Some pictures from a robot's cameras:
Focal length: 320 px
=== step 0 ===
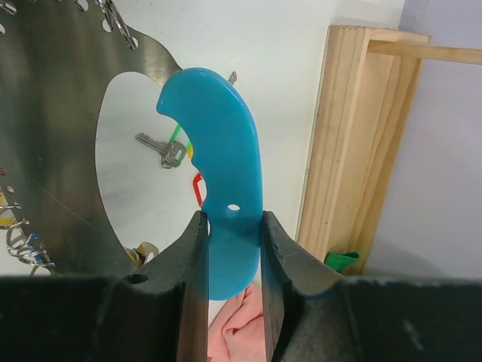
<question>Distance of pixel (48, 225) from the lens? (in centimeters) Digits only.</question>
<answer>15.5</answer>
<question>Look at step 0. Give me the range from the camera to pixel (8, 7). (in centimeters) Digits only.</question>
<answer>11.0</answer>
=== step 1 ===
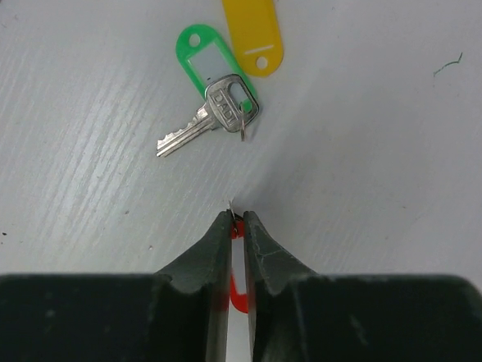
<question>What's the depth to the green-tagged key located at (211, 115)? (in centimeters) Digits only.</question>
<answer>14.8</answer>
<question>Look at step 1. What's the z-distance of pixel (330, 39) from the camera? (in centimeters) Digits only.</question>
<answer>14.9</answer>
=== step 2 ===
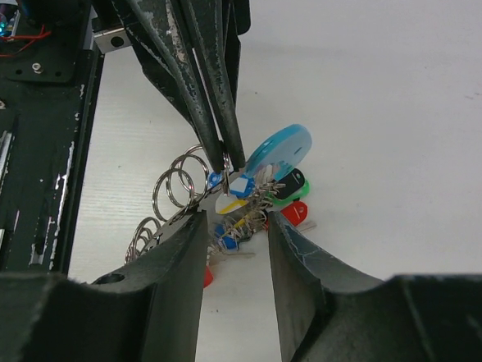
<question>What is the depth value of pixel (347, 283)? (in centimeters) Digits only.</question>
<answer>6.9</answer>
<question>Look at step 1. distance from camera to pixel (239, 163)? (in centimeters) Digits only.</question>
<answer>15.4</answer>
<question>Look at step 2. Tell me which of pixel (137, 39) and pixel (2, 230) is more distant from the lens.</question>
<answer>pixel (2, 230)</answer>
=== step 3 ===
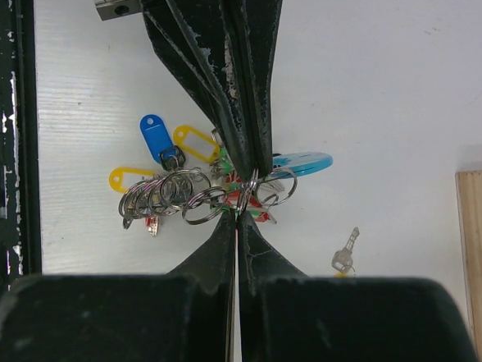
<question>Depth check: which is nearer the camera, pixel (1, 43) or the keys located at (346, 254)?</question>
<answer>pixel (1, 43)</answer>
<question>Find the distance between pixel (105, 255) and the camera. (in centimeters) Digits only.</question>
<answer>28.1</answer>
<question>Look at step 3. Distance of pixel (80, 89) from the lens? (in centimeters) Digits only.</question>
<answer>28.0</answer>
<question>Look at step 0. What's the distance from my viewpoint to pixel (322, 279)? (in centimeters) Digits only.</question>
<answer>7.3</answer>
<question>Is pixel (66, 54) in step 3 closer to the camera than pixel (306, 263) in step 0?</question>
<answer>nope</answer>
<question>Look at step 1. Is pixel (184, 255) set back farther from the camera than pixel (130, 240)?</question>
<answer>nope</answer>
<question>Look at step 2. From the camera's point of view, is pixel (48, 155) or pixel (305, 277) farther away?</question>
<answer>pixel (48, 155)</answer>
